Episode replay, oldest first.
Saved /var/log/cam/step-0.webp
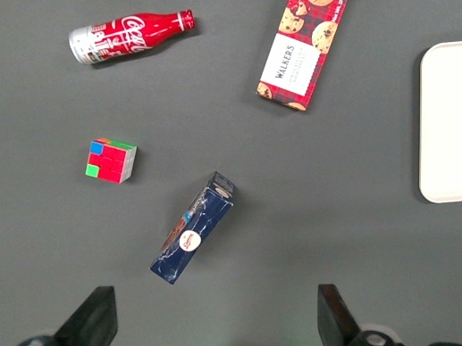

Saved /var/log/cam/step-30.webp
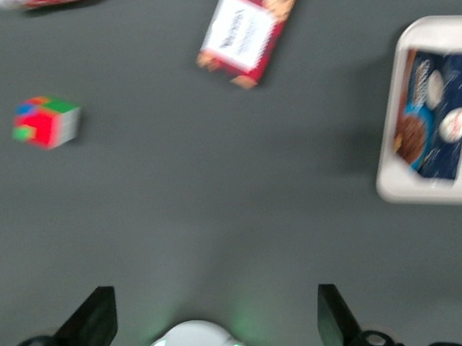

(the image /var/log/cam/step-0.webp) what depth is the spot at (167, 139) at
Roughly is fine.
0.56 m

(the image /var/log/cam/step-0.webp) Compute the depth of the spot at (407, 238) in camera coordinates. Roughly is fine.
0.59 m

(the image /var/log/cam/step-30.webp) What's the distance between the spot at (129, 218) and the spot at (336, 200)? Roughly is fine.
0.33 m

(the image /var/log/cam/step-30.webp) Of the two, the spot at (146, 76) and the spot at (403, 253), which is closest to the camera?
the spot at (146, 76)

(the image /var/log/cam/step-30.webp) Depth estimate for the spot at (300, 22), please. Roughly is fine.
0.44 m

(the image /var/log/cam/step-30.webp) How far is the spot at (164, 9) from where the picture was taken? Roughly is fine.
0.44 m

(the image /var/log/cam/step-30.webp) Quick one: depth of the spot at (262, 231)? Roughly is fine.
0.56 m

